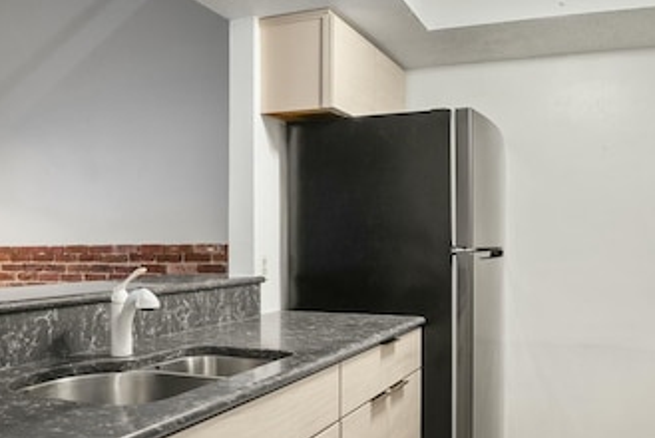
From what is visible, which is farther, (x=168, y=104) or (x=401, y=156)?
(x=168, y=104)

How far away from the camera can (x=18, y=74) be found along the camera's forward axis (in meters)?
3.92

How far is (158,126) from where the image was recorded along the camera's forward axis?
3.48m

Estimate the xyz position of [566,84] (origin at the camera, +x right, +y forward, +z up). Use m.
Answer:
(1.20, 3.15, 0.67)

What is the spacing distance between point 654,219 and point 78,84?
317 cm

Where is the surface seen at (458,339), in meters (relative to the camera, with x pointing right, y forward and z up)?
(0.52, 2.47, -0.48)

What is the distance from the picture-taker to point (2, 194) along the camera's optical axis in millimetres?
3910

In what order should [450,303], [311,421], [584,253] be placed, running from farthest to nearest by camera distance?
[584,253] → [450,303] → [311,421]

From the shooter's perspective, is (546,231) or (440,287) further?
(546,231)

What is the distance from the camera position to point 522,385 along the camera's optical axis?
3159 millimetres

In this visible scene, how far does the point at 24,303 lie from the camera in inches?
61.0

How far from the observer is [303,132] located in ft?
9.06

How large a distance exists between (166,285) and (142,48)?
1.91 meters

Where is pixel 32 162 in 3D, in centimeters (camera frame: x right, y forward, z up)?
(-175, 382, 33)

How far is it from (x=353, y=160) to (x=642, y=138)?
1.45 metres

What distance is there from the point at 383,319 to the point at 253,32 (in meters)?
1.30

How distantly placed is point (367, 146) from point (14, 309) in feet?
4.98

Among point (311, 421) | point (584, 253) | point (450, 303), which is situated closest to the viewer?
point (311, 421)

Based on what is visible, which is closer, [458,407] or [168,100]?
[458,407]

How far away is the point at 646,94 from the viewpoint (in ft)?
9.89

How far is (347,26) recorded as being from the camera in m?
2.74

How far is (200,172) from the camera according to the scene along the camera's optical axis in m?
3.35

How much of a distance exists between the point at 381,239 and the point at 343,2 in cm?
96
